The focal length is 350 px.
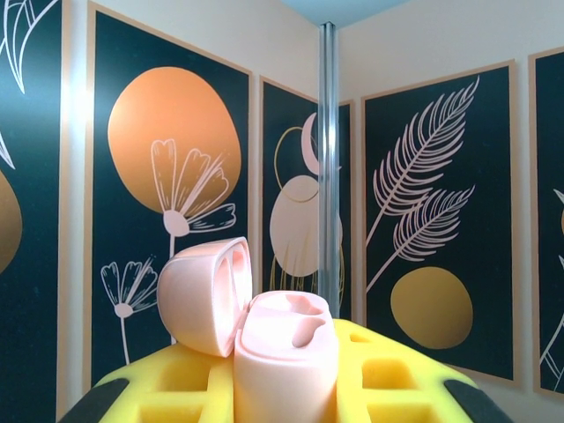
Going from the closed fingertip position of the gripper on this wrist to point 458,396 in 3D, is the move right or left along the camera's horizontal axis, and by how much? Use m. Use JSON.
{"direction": "right", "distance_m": 0.030}

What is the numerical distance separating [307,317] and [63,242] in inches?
19.43

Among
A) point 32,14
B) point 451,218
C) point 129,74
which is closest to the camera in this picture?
point 32,14

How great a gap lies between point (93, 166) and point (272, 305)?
1.643 feet

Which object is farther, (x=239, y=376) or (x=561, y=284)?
(x=561, y=284)

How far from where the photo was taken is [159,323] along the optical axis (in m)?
0.574

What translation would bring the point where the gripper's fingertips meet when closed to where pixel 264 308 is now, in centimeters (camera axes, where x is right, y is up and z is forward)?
(-0.5, 1.2, -1.2)

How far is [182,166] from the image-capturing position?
2.007 feet

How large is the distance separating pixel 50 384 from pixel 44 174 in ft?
0.913

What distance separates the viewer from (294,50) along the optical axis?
2.794ft

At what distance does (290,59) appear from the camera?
83.7cm

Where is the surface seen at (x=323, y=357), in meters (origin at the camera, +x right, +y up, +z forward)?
(0.008, -0.026, 0.064)

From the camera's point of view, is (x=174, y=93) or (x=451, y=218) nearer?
(x=174, y=93)

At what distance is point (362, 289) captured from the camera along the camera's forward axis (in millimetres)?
875

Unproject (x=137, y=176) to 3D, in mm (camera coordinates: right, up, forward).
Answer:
(-226, 58, 549)

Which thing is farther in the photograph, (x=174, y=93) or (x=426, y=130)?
(x=426, y=130)

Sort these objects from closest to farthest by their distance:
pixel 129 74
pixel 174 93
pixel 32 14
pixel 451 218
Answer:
pixel 32 14, pixel 129 74, pixel 174 93, pixel 451 218

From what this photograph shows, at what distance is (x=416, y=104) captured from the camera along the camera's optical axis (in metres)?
0.788

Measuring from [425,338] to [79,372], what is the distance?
0.671 m

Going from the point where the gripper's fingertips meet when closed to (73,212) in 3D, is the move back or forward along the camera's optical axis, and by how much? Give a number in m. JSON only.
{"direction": "forward", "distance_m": 0.385}

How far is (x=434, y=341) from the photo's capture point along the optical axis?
757 millimetres

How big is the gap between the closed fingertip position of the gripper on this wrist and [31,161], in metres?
0.483

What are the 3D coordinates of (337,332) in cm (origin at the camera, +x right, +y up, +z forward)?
(1.4, -2.9, 8.5)

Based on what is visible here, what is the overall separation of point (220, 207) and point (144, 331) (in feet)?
0.839

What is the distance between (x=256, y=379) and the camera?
0.062m

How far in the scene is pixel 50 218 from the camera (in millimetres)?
458

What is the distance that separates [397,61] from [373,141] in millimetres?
193
